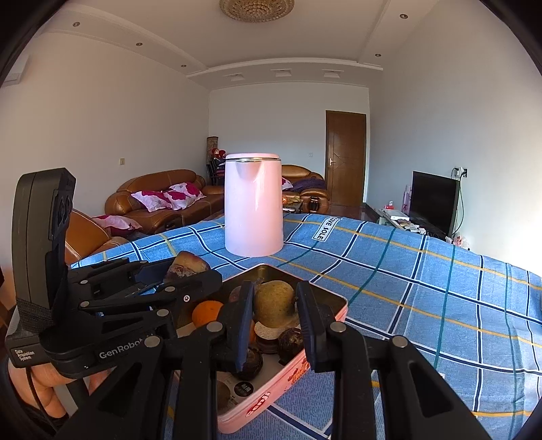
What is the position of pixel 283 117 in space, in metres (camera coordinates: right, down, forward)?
(0.195, -2.411, 3.879)

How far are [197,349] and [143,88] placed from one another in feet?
11.827

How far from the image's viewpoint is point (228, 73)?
3093mm

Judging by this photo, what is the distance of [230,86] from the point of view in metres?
3.765

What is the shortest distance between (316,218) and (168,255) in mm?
371

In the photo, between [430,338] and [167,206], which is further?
[167,206]

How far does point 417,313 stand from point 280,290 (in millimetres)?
271

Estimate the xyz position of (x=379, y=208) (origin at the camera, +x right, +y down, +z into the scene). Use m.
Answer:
(1.873, -0.436, 3.337)

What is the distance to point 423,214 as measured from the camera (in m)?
1.551

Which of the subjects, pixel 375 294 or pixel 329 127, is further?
pixel 329 127

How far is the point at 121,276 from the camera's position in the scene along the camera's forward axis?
137mm

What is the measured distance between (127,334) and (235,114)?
4776 mm

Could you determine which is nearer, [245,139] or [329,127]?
[329,127]

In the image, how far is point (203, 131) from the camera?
3.918m

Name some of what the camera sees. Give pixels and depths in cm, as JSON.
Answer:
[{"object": "yellow-green round fruit", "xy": [274, 303], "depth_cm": 10.2}, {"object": "tall pink kettle", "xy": [253, 205], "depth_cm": 41.2}, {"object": "pink tin box", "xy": [291, 382], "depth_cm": 16.2}]

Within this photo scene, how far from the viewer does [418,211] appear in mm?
1659

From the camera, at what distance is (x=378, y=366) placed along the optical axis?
0.197 feet

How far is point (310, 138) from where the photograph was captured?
155.86 inches
